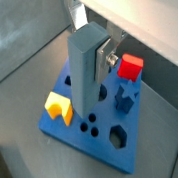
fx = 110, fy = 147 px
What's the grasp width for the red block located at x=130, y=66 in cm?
approx. 5.1 cm
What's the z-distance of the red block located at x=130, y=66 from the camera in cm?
approx. 28.0 cm
